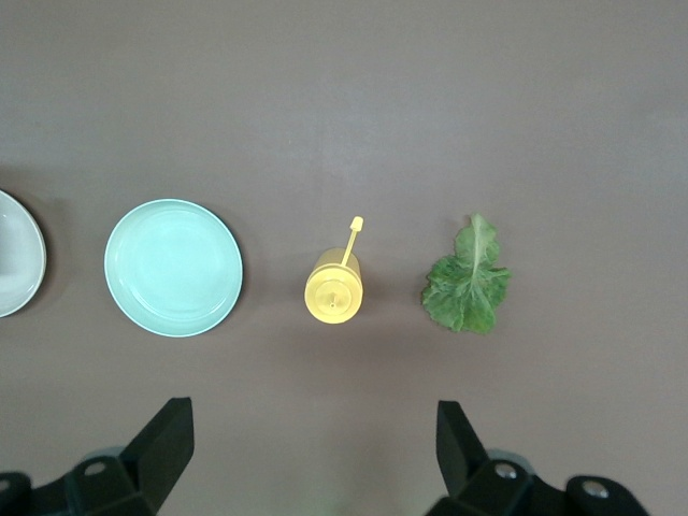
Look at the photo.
**Question:** I need the approach-axis distance from the fingertips to the yellow squeeze bottle.
A. 15.8 centimetres
B. 27.2 centimetres
C. 46.9 centimetres
**Answer:** B. 27.2 centimetres

